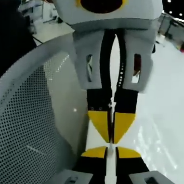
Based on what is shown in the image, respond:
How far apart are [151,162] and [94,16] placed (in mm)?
265

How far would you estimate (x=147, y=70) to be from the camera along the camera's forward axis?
0.080 metres

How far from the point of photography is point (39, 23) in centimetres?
356.3

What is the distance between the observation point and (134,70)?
3.38 inches

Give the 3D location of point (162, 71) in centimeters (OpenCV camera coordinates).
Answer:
(35.2, -11.3, 41.9)

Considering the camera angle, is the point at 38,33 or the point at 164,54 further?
the point at 38,33

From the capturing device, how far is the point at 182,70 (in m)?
0.495

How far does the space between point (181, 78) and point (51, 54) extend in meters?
0.624

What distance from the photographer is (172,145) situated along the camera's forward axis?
0.577ft

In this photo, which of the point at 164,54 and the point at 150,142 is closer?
the point at 150,142

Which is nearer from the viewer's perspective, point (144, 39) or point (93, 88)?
point (144, 39)

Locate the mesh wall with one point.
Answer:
[18, 128]

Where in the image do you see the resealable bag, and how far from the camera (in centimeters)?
(107,181), 13.4 centimeters

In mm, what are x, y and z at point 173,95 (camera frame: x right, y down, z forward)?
(318, 9, 306)

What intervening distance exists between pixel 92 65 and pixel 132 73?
0.127 feet

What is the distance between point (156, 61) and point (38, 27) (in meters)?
4.533

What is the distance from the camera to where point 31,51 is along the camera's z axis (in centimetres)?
14.1

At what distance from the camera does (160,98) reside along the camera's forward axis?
285mm

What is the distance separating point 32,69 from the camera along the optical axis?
0.492ft
